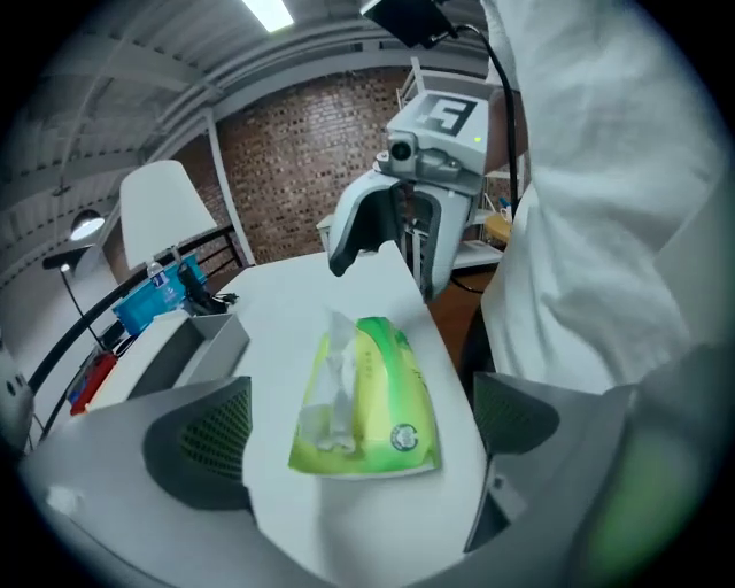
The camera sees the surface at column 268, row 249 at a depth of 219.3 cm.
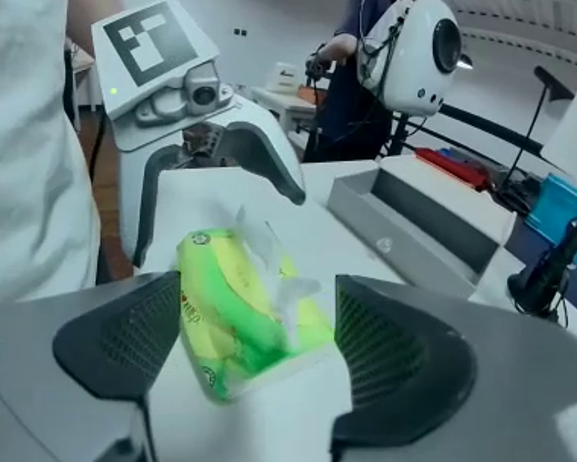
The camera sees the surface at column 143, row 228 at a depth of 14.4 cm.
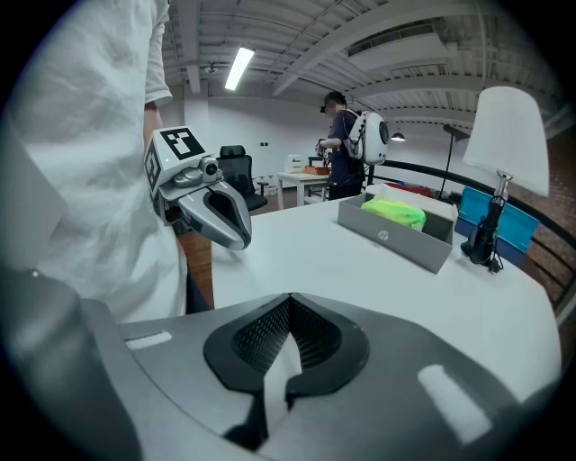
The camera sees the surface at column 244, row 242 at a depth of 16.7 cm.
